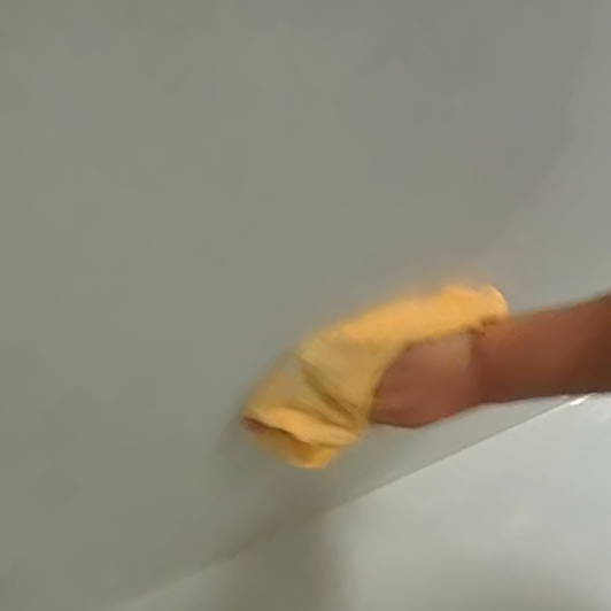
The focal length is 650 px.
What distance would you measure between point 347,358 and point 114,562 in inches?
19.25

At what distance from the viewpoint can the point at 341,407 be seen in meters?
0.411

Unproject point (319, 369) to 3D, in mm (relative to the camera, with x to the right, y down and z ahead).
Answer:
(9, 38, 388)

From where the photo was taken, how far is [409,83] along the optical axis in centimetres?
40.5

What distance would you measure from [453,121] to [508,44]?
0.063 m

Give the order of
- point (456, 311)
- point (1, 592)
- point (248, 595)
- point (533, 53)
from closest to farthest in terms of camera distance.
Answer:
1. point (533, 53)
2. point (456, 311)
3. point (1, 592)
4. point (248, 595)

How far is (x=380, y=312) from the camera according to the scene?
390mm

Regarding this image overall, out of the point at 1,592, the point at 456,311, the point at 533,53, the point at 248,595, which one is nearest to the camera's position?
the point at 533,53

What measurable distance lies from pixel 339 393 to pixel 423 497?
0.365 m

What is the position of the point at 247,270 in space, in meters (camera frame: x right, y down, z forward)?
(-0.057, -0.034, 0.637)

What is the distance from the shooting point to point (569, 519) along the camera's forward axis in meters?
0.679

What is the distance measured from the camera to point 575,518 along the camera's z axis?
2.223 feet

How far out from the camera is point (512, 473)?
2.252 feet

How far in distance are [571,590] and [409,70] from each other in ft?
1.908

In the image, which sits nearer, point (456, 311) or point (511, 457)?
point (456, 311)

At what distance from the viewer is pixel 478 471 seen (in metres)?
0.692

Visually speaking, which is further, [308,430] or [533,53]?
[308,430]

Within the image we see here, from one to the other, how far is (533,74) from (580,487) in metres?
0.476

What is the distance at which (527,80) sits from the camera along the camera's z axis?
0.361 m

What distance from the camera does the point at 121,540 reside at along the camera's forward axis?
73.2 cm

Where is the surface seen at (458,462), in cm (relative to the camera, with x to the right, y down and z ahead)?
(16.4, 16.8, 69.3)

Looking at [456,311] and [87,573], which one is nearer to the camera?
[456,311]

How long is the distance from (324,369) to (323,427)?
0.178 feet
